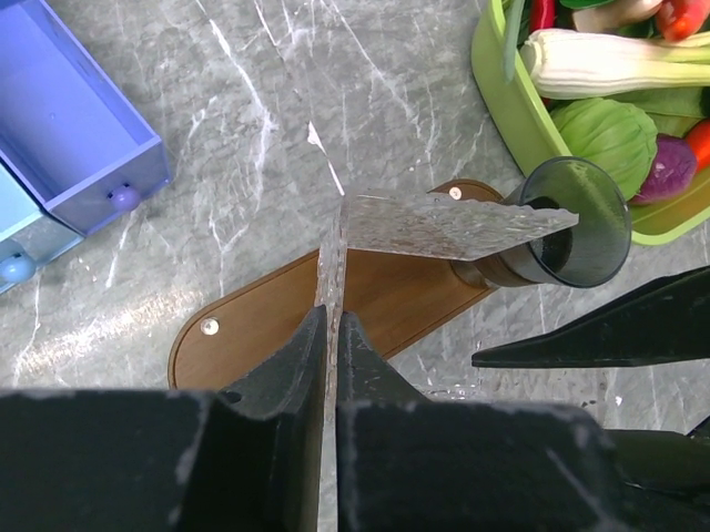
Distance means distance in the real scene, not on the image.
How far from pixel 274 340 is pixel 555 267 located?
208 millimetres

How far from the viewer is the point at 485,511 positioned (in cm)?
2.9

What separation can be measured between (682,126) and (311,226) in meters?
0.40

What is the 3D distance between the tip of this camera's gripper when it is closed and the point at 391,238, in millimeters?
84

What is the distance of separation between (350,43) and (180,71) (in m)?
0.15

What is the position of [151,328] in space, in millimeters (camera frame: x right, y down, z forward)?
(-147, 44, 315)

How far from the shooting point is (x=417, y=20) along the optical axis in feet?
1.34

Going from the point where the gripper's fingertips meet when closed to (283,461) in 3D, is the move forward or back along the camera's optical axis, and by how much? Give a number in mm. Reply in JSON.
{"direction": "back", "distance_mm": 97}

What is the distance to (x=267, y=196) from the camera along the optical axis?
34.9 cm

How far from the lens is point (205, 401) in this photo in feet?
0.12

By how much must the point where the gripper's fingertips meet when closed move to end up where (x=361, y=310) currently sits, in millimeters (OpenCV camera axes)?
(12, 15, 184)

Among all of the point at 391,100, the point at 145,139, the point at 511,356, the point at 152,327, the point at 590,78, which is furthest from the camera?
the point at 391,100

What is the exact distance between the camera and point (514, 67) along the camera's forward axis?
0.31 meters

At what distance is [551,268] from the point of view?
0.31 meters

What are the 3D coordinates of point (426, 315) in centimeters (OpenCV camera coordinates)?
(5.9, 3.7, 35.0)

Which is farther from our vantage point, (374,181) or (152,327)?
(374,181)

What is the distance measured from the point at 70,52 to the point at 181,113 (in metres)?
0.08

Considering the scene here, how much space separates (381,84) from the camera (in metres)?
0.39

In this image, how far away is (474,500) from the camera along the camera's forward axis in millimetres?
30

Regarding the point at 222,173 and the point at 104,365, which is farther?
the point at 222,173

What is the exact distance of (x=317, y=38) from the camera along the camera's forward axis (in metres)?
0.38

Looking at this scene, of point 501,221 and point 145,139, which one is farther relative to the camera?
point 145,139

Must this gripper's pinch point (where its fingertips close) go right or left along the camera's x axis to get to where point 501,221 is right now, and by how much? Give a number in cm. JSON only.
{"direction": "right", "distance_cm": 7.0}

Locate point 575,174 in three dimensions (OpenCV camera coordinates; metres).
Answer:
(0.144, -0.061, 0.280)

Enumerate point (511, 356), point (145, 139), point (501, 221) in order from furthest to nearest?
point (145, 139)
point (501, 221)
point (511, 356)

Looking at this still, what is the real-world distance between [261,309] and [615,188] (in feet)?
0.82

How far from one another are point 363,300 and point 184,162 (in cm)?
17.5
